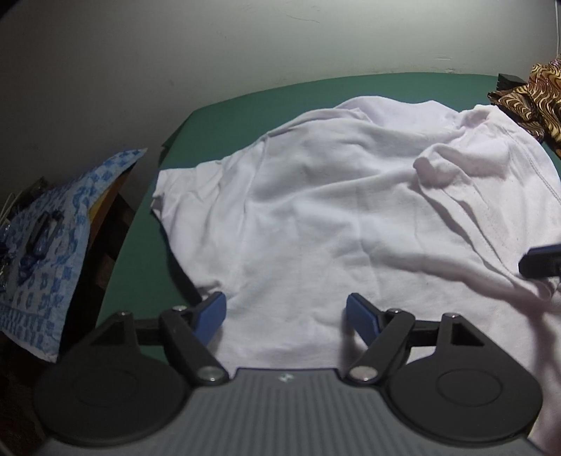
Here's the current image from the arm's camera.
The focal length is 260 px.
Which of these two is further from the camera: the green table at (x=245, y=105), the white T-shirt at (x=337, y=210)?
the green table
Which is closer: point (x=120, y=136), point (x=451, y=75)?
point (x=451, y=75)
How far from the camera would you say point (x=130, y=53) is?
14.8 inches
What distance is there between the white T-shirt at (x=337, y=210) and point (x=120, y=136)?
23.8 inches
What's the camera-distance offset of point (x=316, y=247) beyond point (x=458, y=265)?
1.8 inches
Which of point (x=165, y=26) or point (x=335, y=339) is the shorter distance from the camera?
point (x=335, y=339)
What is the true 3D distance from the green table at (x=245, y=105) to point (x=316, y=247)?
14.1 inches
